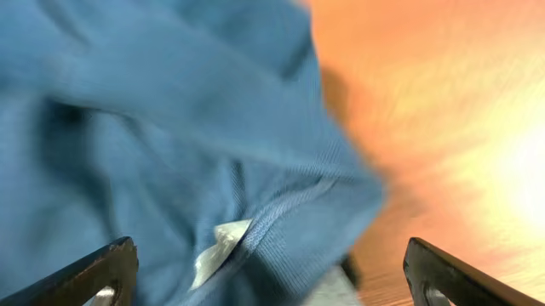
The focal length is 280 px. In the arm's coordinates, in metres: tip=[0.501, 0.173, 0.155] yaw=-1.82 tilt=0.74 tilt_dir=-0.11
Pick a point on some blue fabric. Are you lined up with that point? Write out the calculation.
Blue fabric: at (171, 137)
Where the gripper would land if it went straight down: (281, 245)
Offset right in the picture ≈ -0.057 m
Offset up in the picture ≈ 0.054 m
Picture right, in the arm's axes = (cos(yaw), sin(yaw)) = (cos(-1.82), sin(-1.82)) = (-0.247, -0.969)
Picture up, in the arm's axes = (-sin(yaw), cos(yaw)) = (0.969, -0.247)
Move = offset right × picture right + offset up × picture up = -0.057 × (-0.247, -0.969) + 0.054 × (0.969, -0.247) = (0.066, 0.042) m
Target = tip + move = (0.501, 0.173) + (0.066, 0.042) = (0.567, 0.215) m
Length of the move = √(0.066² + 0.042²) = 0.078 m
Lined up (within 0.02 m)? 0.078 ≥ 0.02, so no
